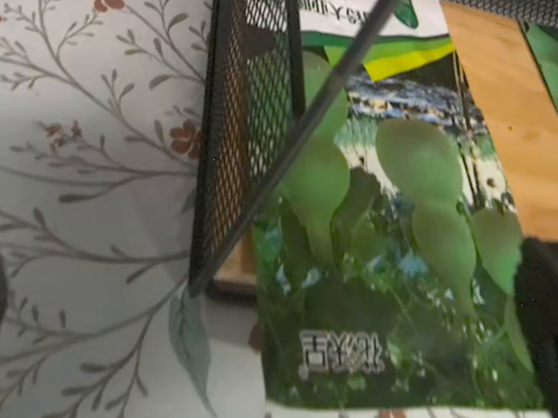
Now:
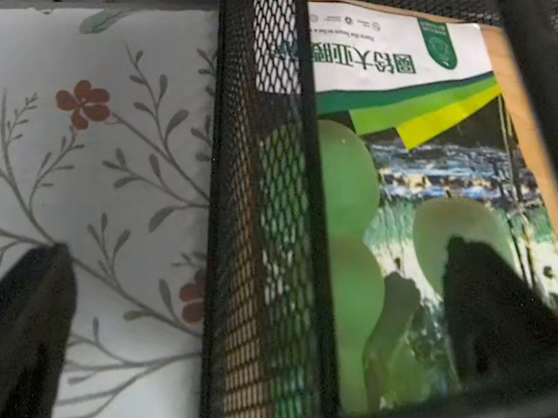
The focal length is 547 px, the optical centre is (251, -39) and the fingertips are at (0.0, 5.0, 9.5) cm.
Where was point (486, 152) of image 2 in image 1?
[441, 91]
